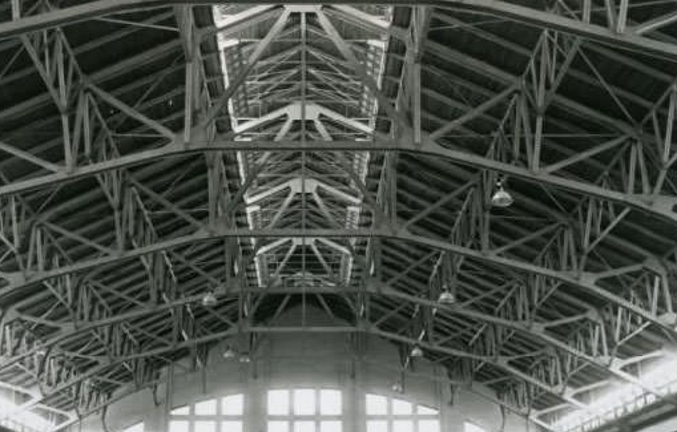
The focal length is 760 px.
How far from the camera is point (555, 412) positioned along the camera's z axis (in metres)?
51.4

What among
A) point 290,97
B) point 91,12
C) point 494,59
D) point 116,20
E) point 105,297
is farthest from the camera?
point 105,297

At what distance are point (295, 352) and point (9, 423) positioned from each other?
19439 mm

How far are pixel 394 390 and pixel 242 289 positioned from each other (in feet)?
68.1

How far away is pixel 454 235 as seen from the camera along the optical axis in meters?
32.3

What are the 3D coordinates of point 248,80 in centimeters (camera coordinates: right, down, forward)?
(-325, -484, 2753)

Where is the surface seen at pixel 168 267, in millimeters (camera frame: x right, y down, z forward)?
(-8283, 2537, 36650)

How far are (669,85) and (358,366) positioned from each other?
36559mm

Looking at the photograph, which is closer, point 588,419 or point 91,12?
point 91,12

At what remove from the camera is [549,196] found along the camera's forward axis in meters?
28.3

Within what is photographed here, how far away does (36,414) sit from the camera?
49.8 metres

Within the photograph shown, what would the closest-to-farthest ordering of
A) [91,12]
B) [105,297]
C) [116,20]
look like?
[91,12]
[116,20]
[105,297]

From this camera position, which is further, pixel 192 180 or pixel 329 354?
pixel 329 354

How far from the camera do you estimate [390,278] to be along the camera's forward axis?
44.7 metres

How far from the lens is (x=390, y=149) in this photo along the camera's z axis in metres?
21.2

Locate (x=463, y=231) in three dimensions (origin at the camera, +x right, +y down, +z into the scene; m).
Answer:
(5.31, 0.71, 32.51)

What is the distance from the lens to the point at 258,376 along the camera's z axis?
5337 cm

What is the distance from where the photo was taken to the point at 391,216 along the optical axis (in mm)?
28085

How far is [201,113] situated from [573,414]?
35.3m

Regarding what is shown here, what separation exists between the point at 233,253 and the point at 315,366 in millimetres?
18365

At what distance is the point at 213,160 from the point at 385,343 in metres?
30.0

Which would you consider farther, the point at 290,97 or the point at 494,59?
the point at 290,97

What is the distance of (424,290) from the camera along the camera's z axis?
43517mm
